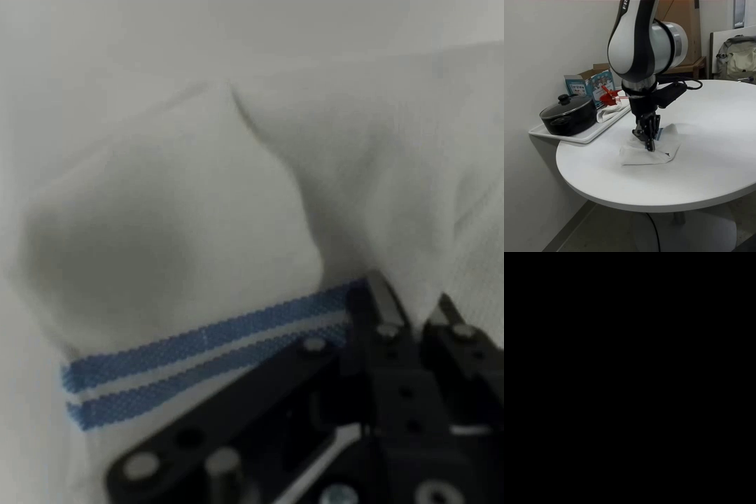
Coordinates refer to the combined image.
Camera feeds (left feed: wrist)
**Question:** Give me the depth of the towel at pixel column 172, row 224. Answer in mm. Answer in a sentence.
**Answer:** The towel at pixel column 172, row 224 is at a depth of 155 mm.

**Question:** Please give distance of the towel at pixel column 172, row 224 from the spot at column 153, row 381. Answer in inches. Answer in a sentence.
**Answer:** The Euclidean distance from the towel at pixel column 172, row 224 to the spot at column 153, row 381 measures 1.9 in.

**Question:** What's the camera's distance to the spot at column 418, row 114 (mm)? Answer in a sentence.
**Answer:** The range from the camera to the spot at column 418, row 114 is 146 mm.

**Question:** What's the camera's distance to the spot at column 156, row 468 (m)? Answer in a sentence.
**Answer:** Looking through the camera, the spot at column 156, row 468 is about 0.086 m away.

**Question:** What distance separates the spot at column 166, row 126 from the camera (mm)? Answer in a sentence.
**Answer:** In this image, the depth of the spot at column 166, row 126 is roughly 151 mm.

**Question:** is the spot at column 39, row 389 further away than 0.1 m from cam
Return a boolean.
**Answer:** True

